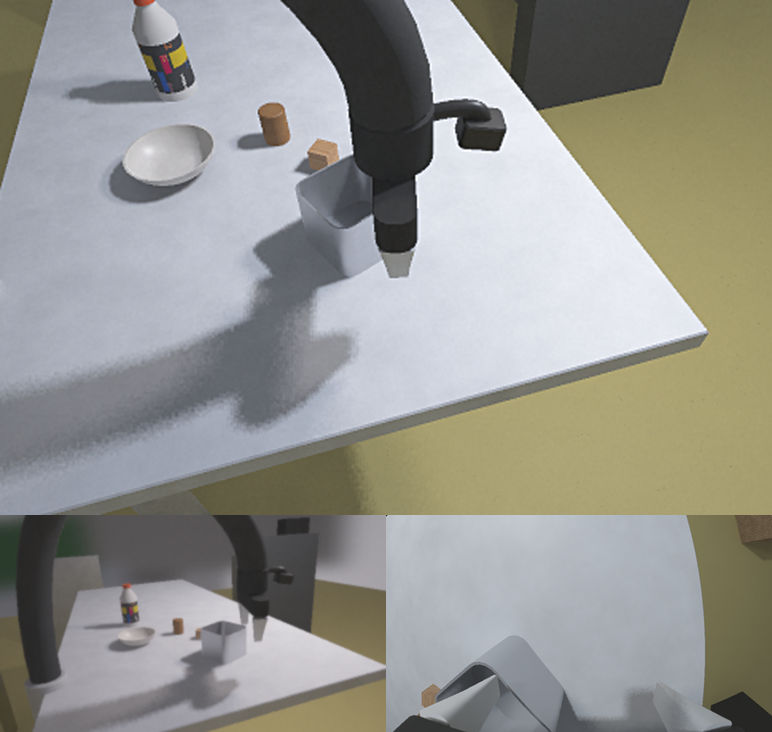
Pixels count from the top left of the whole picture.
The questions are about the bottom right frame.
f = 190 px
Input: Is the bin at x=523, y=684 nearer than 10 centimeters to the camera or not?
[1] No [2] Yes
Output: 1
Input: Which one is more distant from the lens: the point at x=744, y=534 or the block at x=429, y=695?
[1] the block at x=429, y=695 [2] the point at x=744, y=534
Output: 2
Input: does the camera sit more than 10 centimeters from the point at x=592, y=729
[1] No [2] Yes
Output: 2
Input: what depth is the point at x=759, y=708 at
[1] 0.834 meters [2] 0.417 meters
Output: 1
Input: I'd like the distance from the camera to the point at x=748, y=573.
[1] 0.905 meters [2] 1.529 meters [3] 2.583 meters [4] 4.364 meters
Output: 1
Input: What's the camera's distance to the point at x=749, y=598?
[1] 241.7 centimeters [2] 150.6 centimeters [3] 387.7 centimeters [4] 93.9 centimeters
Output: 4
